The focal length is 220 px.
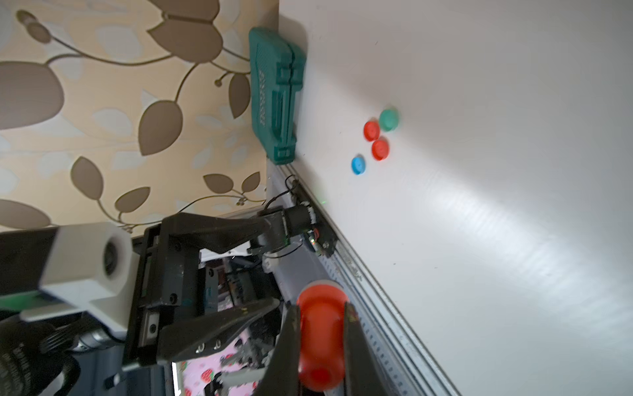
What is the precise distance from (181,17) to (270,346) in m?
2.44

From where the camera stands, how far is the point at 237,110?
1.976 ft

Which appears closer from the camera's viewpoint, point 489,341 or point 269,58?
point 489,341

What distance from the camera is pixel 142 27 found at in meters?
0.43

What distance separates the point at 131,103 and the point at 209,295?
502 mm

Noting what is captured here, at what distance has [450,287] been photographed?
25.5cm

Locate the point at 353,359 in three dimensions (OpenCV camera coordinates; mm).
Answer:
(10, 47, 67)

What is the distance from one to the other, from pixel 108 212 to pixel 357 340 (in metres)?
0.81

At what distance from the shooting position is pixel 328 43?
1.102 feet

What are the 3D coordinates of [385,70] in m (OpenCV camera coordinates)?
(0.075, -0.137, 0.263)

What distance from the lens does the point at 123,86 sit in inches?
18.60

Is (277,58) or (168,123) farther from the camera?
(168,123)

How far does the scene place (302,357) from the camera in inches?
3.35

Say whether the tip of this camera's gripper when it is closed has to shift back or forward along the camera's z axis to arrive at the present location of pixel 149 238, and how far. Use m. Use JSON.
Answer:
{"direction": "forward", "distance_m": 0.105}

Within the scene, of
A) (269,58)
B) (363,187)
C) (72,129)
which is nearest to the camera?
(363,187)

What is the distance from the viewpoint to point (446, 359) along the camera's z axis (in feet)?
0.93

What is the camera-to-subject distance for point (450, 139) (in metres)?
0.22

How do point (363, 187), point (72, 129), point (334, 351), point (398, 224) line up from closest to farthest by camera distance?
1. point (334, 351)
2. point (398, 224)
3. point (363, 187)
4. point (72, 129)

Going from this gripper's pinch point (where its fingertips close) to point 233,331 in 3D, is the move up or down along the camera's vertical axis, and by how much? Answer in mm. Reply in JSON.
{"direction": "down", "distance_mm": 64}

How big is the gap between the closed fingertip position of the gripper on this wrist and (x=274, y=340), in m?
2.52

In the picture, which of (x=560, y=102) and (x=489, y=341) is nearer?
(x=560, y=102)

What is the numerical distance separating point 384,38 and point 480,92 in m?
0.12

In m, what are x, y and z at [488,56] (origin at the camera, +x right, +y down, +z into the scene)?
(0.135, -0.104, 0.180)

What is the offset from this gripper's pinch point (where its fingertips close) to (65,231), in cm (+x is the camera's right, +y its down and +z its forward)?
(-14.4, -3.1, 2.9)

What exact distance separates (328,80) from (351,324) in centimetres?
35.0

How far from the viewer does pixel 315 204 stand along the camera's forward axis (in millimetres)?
484
